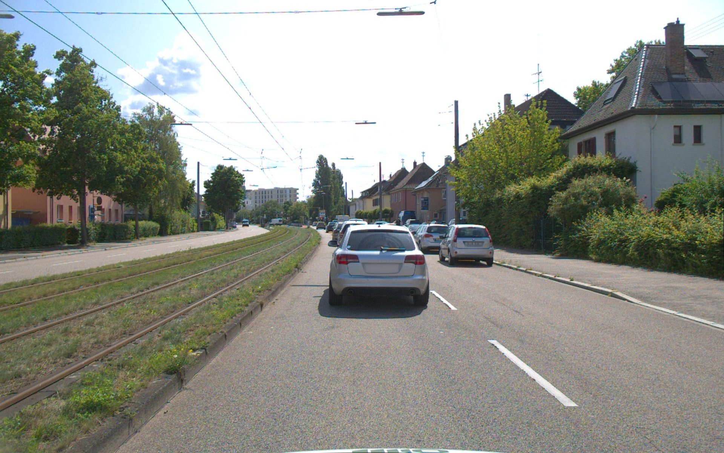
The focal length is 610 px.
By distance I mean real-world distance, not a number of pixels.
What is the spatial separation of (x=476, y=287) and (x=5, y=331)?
9987 mm

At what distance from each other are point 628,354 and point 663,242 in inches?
497

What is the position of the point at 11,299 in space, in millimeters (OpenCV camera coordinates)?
(-6428, 1320, 10977)

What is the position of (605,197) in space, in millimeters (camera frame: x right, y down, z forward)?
(10376, -1050, 26545)

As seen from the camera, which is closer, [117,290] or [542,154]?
[117,290]

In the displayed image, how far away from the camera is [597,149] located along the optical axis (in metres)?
36.2

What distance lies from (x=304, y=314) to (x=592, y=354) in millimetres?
4799

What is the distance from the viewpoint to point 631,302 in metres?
12.2

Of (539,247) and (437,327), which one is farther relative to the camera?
(539,247)

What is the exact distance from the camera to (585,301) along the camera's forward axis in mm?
12401

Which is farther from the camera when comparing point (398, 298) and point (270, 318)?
point (398, 298)

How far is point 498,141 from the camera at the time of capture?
44740 millimetres

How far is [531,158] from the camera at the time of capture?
4013cm

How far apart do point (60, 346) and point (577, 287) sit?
11.7 meters

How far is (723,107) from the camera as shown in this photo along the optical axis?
31.6 metres

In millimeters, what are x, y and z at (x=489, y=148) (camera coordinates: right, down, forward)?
(7831, -4534, 39151)

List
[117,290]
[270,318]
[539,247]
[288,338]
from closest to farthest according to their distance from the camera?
[288,338] → [270,318] → [117,290] → [539,247]

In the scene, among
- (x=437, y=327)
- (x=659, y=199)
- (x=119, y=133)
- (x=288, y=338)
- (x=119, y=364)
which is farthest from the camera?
(x=119, y=133)

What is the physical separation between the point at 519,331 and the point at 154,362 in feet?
17.1

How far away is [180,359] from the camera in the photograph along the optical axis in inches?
225

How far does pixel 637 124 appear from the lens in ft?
104

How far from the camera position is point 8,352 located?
6375mm

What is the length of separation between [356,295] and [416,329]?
80.8 inches
